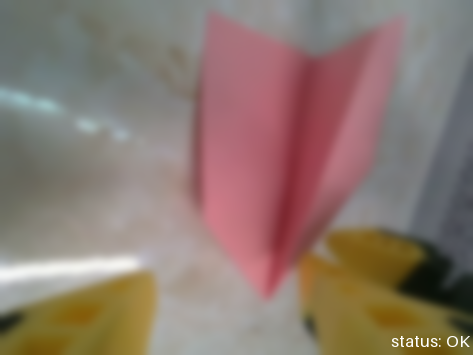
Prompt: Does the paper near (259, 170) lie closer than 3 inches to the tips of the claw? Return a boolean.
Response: False

